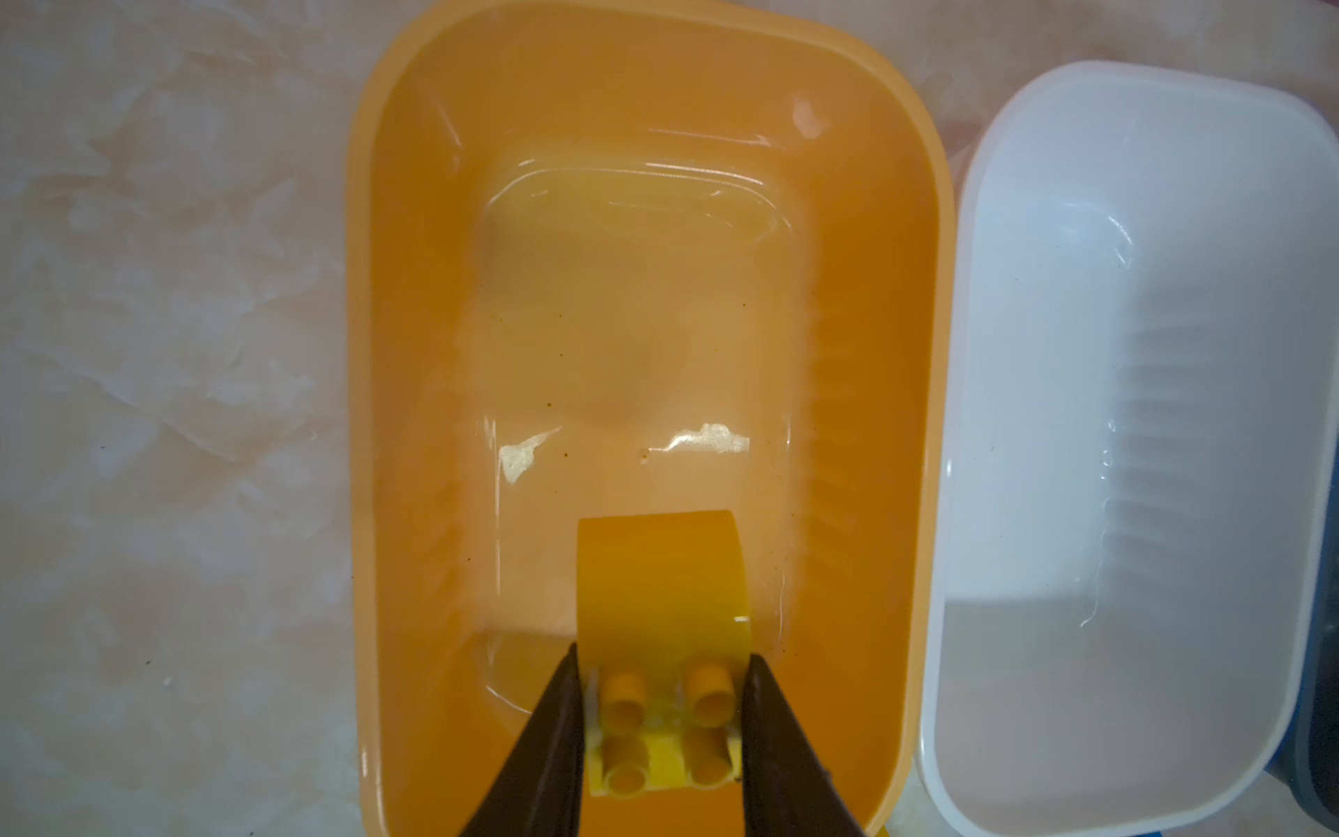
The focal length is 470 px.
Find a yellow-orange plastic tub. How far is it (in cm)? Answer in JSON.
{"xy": [653, 193], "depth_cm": 18.2}
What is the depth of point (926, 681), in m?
0.149
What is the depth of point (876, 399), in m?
0.162
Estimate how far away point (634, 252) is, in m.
0.184
